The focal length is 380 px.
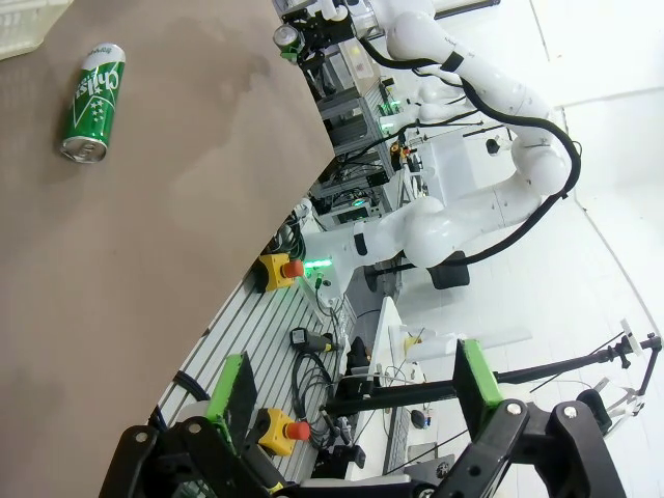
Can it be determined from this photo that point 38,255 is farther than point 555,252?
No

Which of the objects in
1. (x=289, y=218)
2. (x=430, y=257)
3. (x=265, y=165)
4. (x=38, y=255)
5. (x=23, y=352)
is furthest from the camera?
(x=289, y=218)

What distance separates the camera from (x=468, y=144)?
2.84 metres

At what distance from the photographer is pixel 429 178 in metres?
3.03

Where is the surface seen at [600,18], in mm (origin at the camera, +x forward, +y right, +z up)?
(2254, 2391, 2128)

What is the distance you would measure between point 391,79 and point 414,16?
101.87 inches

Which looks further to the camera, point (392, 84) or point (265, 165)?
point (392, 84)

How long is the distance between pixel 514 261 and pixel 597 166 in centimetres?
146.9

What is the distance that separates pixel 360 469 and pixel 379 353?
0.38 meters

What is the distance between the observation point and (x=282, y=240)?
0.94m

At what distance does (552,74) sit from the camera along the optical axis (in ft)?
9.15

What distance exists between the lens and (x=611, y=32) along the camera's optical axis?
229.0 centimetres

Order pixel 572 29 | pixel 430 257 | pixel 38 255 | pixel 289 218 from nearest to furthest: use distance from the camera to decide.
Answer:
pixel 38 255 < pixel 430 257 < pixel 289 218 < pixel 572 29

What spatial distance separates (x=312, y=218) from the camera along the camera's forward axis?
3.637 feet

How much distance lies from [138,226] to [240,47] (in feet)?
1.59

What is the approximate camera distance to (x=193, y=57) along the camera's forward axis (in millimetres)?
532

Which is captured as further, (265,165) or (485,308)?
(485,308)

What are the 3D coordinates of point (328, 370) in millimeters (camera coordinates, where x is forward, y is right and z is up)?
(1028, -16, -326)

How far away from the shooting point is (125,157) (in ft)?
1.27

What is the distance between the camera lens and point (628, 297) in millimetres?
2200

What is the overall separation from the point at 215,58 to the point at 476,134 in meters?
2.63

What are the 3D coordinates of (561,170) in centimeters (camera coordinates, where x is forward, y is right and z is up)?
(66.7, 47.2, 17.5)

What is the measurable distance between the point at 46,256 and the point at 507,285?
128.29 inches
